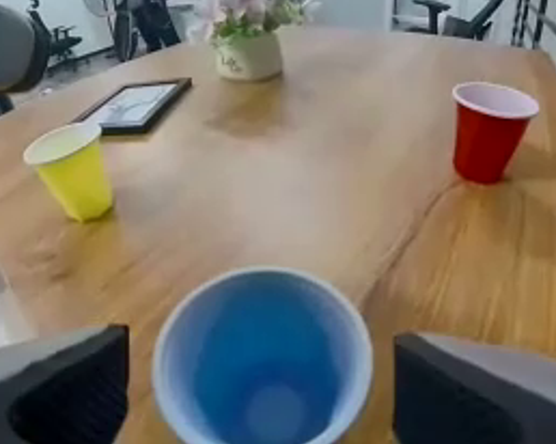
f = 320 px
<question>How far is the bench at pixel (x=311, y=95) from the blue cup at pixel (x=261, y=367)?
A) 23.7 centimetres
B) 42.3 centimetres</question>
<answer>B) 42.3 centimetres</answer>
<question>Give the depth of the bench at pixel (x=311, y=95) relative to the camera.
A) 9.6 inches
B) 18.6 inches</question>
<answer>B) 18.6 inches</answer>
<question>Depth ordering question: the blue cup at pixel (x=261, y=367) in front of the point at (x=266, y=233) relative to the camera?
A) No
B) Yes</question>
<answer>B) Yes</answer>
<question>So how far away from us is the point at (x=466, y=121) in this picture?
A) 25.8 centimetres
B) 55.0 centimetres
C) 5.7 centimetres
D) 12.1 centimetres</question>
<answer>A) 25.8 centimetres</answer>
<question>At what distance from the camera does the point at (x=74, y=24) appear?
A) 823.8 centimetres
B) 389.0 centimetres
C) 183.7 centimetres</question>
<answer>B) 389.0 centimetres</answer>
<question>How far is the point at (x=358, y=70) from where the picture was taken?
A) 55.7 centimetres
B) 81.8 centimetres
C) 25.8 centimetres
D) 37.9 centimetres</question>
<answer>A) 55.7 centimetres</answer>
